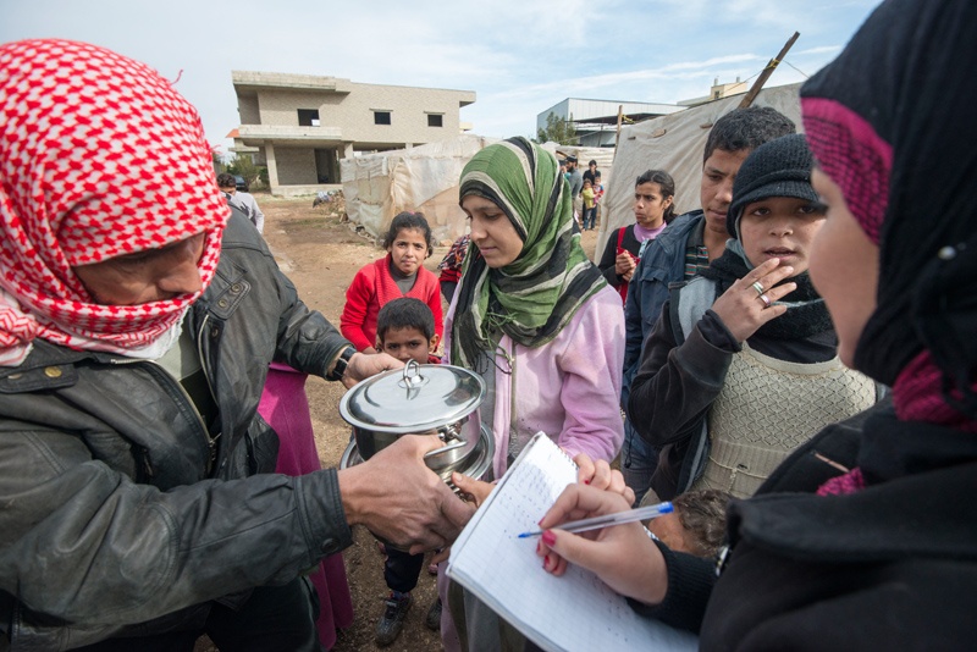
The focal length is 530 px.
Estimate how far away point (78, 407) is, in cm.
67.3
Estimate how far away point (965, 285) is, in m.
0.350
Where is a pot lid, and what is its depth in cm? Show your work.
Location: (413, 398)
Endpoints: (340, 409), (484, 388)
Apparent span = sqrt((484 - 340)^2 + (409 - 388)^2) = 146 px
Real span ≈ 22.4 cm
Distance = focal length * real span / apparent span = 530 * 22.4 / 146 = 81.3 cm
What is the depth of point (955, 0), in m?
0.363
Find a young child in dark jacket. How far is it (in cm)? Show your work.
Location: (419, 348)
Endpoints: (390, 644), (407, 297)
Apparent span = sqrt((407 - 390)^2 + (644 - 297)^2) = 347 px
Real span ≈ 94.7 cm
Distance = focal length * real span / apparent span = 530 * 94.7 / 347 = 144.6 cm
